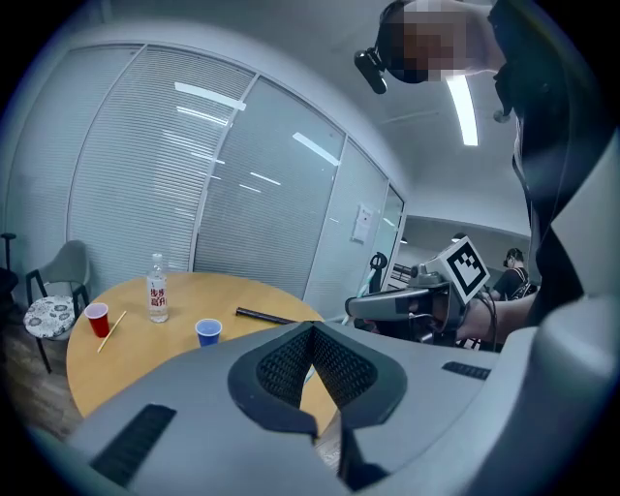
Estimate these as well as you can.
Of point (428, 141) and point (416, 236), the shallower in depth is point (428, 141).
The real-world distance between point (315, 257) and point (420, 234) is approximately 418 centimeters.
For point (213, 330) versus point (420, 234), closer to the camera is point (213, 330).
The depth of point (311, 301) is 164 centimeters.
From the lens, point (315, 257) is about 152 centimeters away.
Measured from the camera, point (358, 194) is 167 centimeters away.
